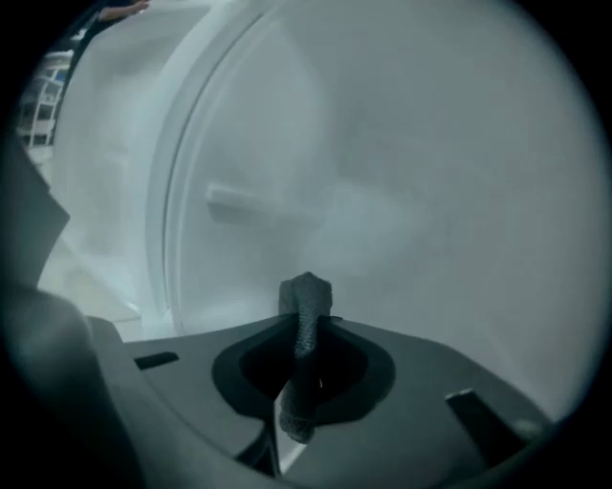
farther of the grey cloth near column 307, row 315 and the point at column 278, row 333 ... The grey cloth near column 307, row 315
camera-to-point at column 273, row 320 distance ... 3.3 inches
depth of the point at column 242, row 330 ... 2.6 inches
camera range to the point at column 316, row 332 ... 3.5 inches
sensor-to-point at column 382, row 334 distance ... 2.4 inches
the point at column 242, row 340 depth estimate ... 2.3 inches
